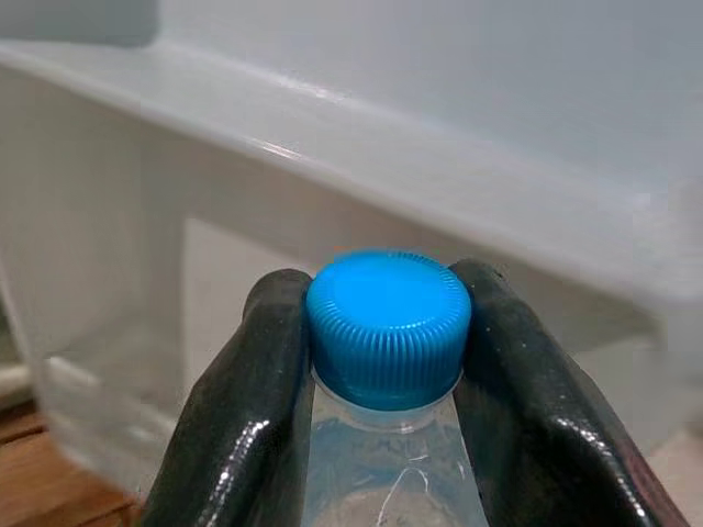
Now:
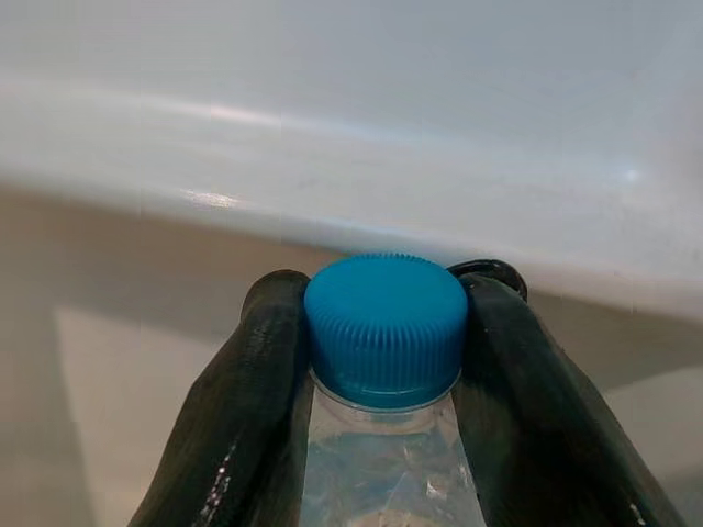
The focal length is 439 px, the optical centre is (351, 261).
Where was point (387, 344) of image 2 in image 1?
moved
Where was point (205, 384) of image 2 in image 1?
on the gripper
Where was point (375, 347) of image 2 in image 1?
moved
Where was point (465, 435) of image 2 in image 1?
on the gripper
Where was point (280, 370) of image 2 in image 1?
on the gripper
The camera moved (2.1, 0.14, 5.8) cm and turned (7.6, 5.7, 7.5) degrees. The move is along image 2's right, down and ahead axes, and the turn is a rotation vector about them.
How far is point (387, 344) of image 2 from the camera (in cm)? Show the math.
Same point in image 1: it moved, so can't triangulate
Depth ≈ 7.2 cm
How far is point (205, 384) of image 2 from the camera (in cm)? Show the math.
Same point in image 1: it moves with the camera, so can't triangulate
Depth ≈ 6.3 cm
